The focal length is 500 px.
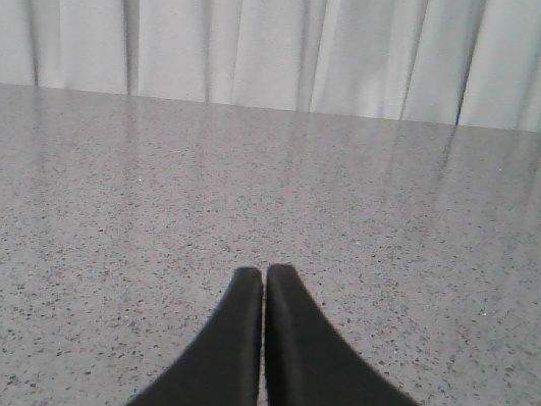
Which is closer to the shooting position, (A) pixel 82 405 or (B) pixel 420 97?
(A) pixel 82 405

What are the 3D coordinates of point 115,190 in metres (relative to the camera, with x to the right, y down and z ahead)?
(-0.134, -0.011, 0.434)

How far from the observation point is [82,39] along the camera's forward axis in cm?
69.4

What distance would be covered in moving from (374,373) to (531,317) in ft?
0.989

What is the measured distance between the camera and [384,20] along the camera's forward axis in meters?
0.725

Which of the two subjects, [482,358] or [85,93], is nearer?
[482,358]

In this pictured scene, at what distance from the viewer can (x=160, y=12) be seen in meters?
0.685

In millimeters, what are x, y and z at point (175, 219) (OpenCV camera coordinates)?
(-75, 13, 399)

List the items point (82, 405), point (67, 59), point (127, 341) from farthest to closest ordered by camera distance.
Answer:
point (67, 59) > point (127, 341) > point (82, 405)

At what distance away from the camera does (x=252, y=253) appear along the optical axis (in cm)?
36.4

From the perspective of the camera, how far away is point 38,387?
0.239 meters

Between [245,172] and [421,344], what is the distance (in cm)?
26.2

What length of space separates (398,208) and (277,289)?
381 mm

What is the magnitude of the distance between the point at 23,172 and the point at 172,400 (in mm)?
438

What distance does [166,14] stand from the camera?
2.254ft

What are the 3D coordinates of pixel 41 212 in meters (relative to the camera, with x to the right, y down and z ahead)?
(-0.175, 0.007, 0.386)

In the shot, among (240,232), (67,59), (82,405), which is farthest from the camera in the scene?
(67,59)

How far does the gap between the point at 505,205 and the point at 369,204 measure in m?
0.144

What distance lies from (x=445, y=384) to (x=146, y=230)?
0.225m

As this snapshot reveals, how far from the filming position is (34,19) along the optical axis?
697 millimetres

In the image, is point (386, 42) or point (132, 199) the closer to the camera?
point (132, 199)

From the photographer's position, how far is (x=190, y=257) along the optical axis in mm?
350

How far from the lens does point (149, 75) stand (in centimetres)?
72.3
